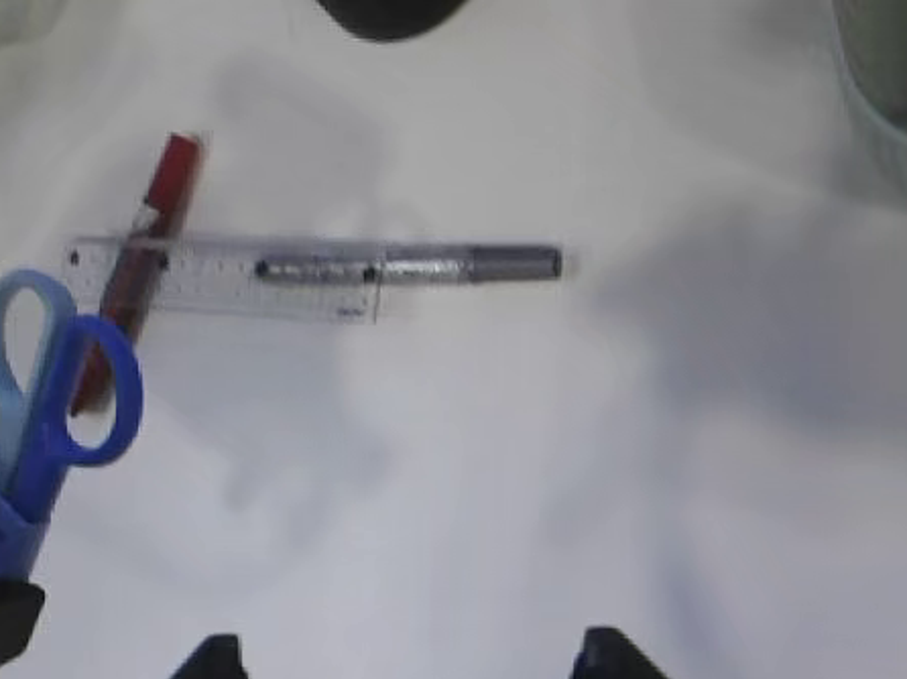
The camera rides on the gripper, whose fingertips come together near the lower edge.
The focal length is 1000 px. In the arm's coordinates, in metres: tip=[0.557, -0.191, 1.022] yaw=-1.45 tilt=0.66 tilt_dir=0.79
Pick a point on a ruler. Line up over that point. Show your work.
Ruler: pixel (212, 273)
Where the gripper would land: (698, 570)
Error right in the image ≈ -0.196 m
Error up in the image ≈ 0.123 m
Image right, in the arm's axes = (cos(yaw), sin(yaw)) = (cos(-1.45), sin(-1.45)) = (0.121, -0.993)
Image up, in the arm's axes = (-sin(yaw), cos(yaw)) = (0.993, 0.121)
Move = error right · image right + error up · image up = -0.196 · (0.121, -0.993) + 0.123 · (0.993, 0.121) = (0.098, 0.210) m
Target = tip + move = (0.557, -0.191) + (0.098, 0.210) = (0.655, 0.019) m
Distance to move = √(0.098² + 0.210²) = 0.232 m
Lined up to begin with (within 0.02 m)? 0.232 ≥ 0.02, so no
